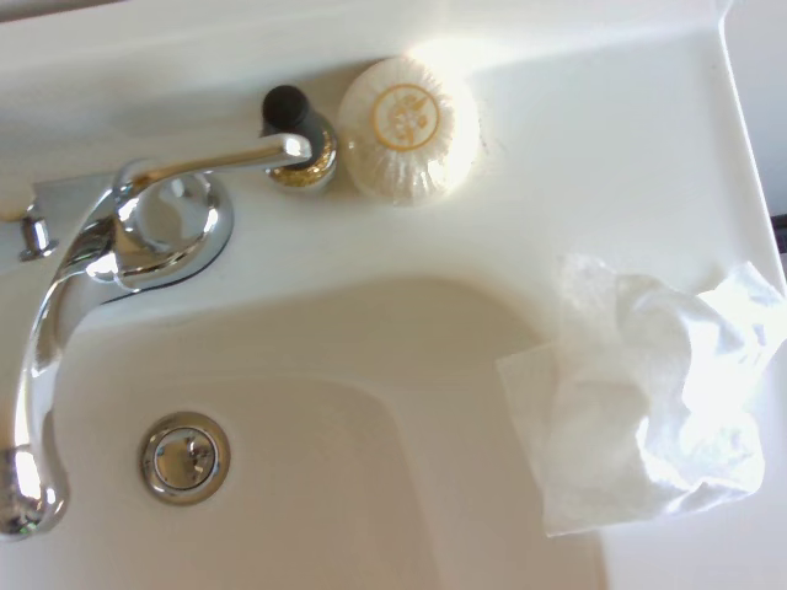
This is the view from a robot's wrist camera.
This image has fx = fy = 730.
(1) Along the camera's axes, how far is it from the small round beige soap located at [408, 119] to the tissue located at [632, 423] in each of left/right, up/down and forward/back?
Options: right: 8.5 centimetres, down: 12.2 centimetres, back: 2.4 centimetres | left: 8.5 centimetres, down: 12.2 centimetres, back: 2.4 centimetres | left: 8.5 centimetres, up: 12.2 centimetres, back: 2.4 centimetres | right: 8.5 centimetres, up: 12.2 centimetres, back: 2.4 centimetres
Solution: right: 8.5 centimetres, down: 12.2 centimetres, back: 2.4 centimetres
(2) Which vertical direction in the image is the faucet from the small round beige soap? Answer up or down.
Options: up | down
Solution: down
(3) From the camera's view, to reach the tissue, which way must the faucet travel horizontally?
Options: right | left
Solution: right
